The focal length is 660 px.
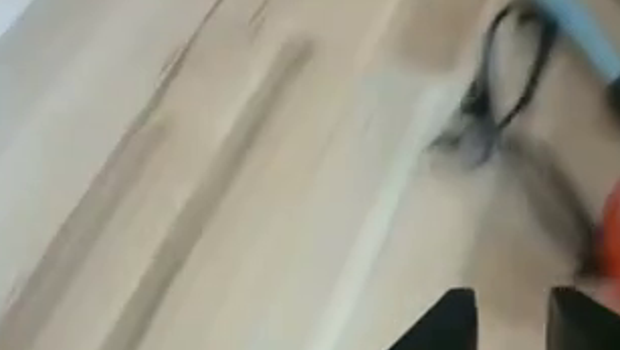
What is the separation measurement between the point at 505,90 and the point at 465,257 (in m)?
0.092

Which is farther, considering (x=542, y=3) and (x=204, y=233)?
(x=542, y=3)

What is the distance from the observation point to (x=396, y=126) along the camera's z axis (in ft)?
1.025

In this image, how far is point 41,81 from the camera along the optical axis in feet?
1.138

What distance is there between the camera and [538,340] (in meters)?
0.254

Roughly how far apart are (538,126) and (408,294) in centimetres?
10.5

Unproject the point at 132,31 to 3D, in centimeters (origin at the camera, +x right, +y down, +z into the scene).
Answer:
(-8.7, -7.2, 35.7)

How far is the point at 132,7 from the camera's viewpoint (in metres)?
0.365

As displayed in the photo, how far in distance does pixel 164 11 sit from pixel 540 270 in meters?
0.232

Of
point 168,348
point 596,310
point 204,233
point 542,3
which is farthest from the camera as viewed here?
point 542,3

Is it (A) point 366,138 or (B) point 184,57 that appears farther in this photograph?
(B) point 184,57

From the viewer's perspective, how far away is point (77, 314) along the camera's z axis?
0.939ft

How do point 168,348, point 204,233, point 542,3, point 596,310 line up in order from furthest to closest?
point 542,3 → point 204,233 → point 168,348 → point 596,310

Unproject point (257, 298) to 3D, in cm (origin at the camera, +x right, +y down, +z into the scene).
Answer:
(-2.1, 5.2, 27.9)

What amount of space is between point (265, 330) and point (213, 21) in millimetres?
167

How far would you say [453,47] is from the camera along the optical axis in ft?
1.086

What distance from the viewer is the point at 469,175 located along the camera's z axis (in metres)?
0.295

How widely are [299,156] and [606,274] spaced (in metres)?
0.147

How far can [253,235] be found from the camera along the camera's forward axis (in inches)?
11.56

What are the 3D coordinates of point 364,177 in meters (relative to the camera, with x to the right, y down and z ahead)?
(0.026, 0.001, 0.301)

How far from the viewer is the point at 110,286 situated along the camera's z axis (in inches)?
11.43

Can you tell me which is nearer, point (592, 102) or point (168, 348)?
point (168, 348)
